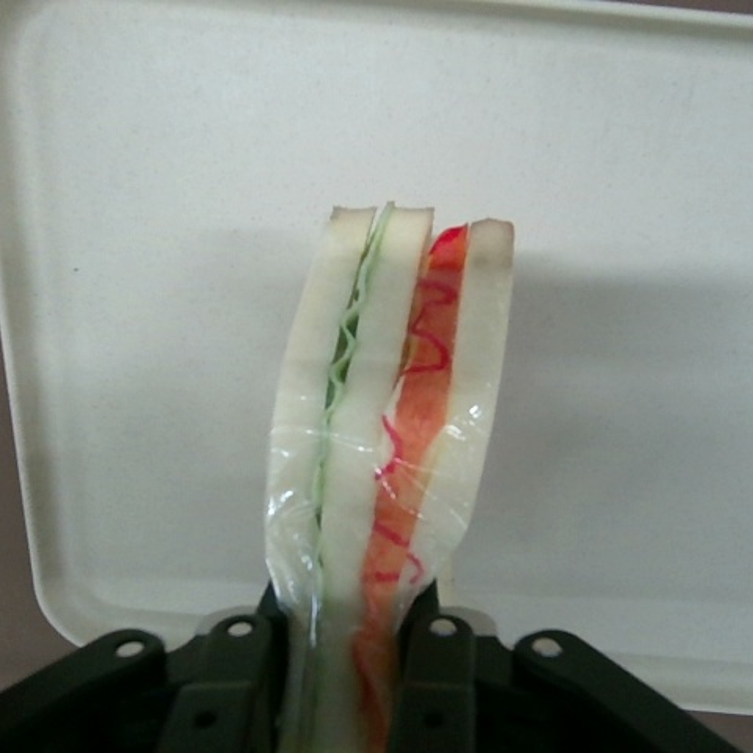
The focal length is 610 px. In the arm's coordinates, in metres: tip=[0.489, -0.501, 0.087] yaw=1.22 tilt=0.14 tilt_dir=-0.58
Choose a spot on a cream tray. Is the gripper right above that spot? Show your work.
Cream tray: at (716, 234)
Going straight down, the gripper lands at: (360, 579)
Gap right in the image ≈ 0.119 m
Gap up in the image ≈ 0.086 m
Image right, in the arm's axes = (cos(yaw), sin(yaw)) = (cos(1.22), sin(1.22)) = (0.344, 0.939)
Image up, in the arm's axes = (-sin(yaw), cos(yaw)) = (-0.939, 0.344)
Move = gap right × image right + gap up × image up = 0.119 × (0.344, 0.939) + 0.086 × (-0.939, 0.344) = (-0.040, 0.141) m
New position = tip + move = (0.489, -0.501) + (-0.040, 0.141) = (0.449, -0.360) m
Length of the move = √((-0.040)² + 0.141²) = 0.147 m
Lined up (within 0.02 m)? 0.147 ≥ 0.02, so no
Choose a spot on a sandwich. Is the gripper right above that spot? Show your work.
Sandwich: at (388, 454)
Going straight down, the gripper lands at: (360, 579)
Gap right in the image ≈ 0.010 m
Gap up in the image ≈ 0.049 m
Image right, in the arm's axes = (cos(yaw), sin(yaw)) = (cos(1.22), sin(1.22)) = (0.344, 0.939)
Image up, in the arm's axes = (-sin(yaw), cos(yaw)) = (-0.939, 0.344)
Move = gap right × image right + gap up × image up = 0.010 × (0.344, 0.939) + 0.049 × (-0.939, 0.344) = (-0.043, 0.026) m
New position = tip + move = (0.489, -0.501) + (-0.043, 0.026) = (0.446, -0.475) m
Length of the move = √((-0.043)² + 0.026²) = 0.050 m
Lined up (within 0.02 m)? 0.050 ≥ 0.02, so no
